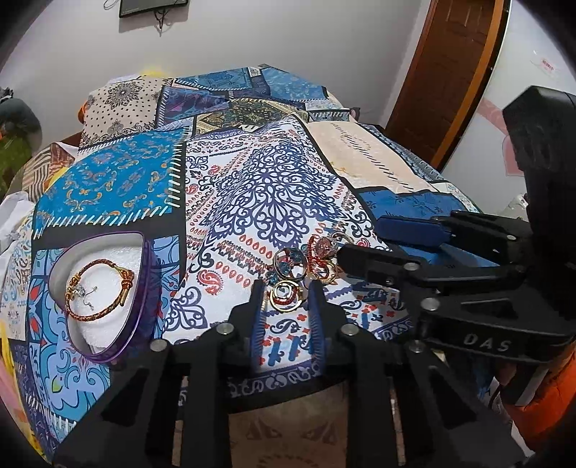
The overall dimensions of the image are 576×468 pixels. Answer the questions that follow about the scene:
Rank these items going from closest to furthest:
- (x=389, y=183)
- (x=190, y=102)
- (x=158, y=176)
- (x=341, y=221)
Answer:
(x=341, y=221)
(x=158, y=176)
(x=389, y=183)
(x=190, y=102)

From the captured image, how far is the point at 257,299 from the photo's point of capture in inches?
3.97

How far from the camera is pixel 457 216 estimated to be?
137mm

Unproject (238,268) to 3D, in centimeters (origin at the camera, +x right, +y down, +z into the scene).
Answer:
(-3.0, 2.2, 13.0)

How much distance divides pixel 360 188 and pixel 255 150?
120mm

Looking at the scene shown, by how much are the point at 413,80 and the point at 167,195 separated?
2206 mm

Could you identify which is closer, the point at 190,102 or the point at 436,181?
the point at 436,181

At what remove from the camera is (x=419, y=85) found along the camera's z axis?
137.5cm

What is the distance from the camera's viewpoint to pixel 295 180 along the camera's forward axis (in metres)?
0.18

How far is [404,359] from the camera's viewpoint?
0.200 ft

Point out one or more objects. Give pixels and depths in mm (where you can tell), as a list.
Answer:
- heart-shaped box (142, 288): 116 mm
- spiral ring (286, 293)
- bed (273, 187): 175 mm

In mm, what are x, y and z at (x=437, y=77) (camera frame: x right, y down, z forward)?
(1226, -1267, 1165)

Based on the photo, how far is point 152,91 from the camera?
410mm

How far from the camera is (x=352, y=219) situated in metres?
0.17

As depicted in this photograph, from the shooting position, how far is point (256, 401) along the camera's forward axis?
0.07 meters

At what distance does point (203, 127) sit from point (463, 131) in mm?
1245

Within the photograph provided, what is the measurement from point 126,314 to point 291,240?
0.12 metres

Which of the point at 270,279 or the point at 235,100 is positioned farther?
the point at 235,100
